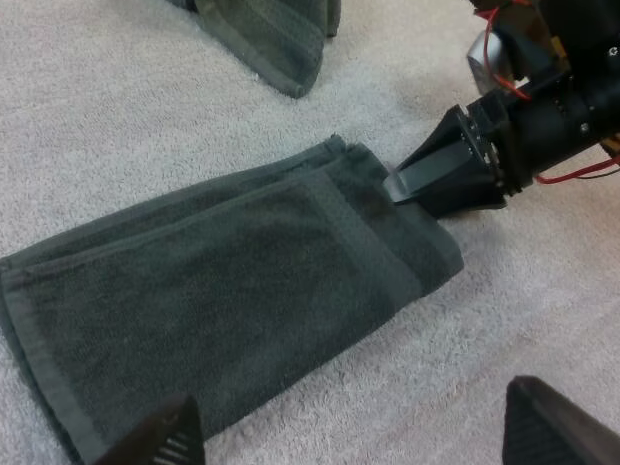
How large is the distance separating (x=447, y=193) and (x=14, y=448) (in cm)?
29.8

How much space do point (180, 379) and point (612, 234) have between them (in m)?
0.414

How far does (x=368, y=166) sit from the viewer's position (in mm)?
443

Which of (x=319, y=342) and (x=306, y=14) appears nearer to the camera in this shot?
(x=319, y=342)

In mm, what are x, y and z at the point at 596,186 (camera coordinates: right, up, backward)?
(268, 43, -570)

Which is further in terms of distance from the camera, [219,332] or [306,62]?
[306,62]

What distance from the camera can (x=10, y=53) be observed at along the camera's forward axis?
1.280 feet

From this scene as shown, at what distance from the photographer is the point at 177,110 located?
0.420 metres

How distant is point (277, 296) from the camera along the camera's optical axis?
35.5 centimetres

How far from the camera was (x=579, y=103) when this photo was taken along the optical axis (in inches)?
15.03

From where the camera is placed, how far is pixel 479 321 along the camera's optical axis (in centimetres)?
42.0

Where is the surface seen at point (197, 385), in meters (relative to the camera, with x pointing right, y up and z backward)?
(-0.058, -0.078, -0.313)

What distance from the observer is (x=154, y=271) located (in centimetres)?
33.4

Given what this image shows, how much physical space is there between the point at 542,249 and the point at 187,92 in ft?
0.982

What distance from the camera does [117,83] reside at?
16.18 inches

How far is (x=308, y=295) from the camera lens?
0.363 m

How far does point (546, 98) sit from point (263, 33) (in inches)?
8.90

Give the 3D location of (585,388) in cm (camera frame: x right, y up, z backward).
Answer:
(19.8, -11.2, -43.5)

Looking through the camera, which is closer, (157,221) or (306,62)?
(157,221)

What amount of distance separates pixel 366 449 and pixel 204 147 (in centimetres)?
21.9

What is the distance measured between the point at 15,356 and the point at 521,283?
1.118 feet
